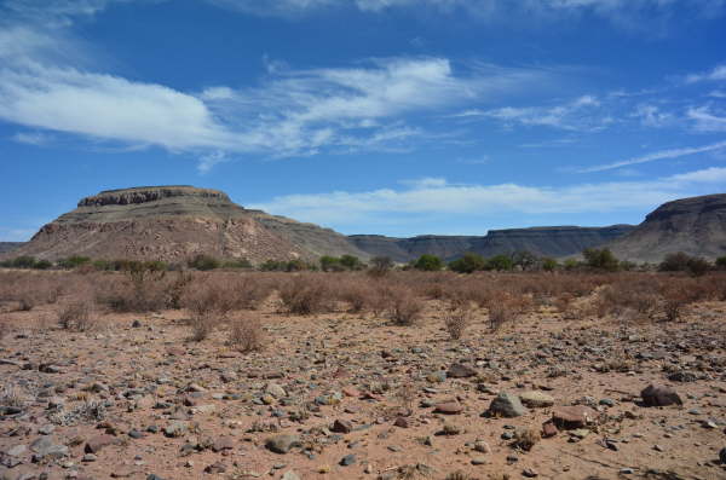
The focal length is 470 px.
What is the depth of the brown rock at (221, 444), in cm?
544.5
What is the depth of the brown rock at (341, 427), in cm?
596.9
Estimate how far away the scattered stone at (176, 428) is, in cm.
581.2
